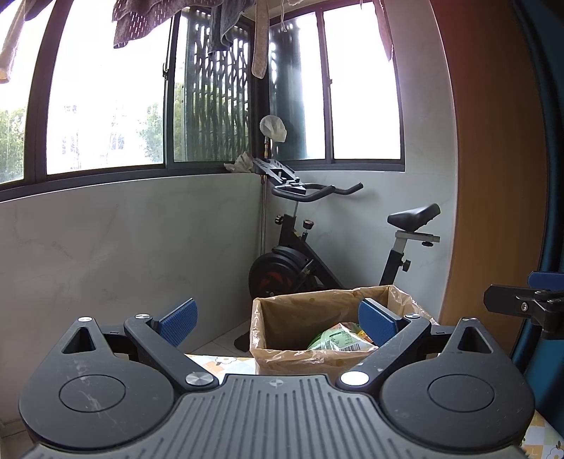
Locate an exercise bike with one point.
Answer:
[317, 254]

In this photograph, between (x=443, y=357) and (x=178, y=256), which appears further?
(x=178, y=256)

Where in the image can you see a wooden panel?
(500, 176)

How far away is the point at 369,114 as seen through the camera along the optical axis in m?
1.310

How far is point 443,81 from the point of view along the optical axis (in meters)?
0.866

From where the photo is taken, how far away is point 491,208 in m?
0.483

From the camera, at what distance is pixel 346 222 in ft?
4.511

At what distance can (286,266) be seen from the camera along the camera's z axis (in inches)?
47.02

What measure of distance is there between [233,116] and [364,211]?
39.22 inches

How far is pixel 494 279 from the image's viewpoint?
0.499m

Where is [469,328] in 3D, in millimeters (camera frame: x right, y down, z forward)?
(73, 34, 75)

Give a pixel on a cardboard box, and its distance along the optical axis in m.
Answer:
[282,362], 0.266 m

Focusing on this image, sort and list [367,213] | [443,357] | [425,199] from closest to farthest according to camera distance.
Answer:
[443,357] → [425,199] → [367,213]

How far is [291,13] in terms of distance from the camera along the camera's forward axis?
4.705 ft

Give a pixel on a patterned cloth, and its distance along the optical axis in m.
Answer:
(218, 363), 0.542 m

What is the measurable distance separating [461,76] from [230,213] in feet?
3.729

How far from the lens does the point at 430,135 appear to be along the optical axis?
0.973m

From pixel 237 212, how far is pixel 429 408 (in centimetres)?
130.8

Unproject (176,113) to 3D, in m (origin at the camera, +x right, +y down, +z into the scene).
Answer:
(-0.550, -0.679, 1.240)

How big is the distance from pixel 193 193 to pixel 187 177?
0.078 m

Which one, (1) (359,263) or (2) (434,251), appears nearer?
(2) (434,251)
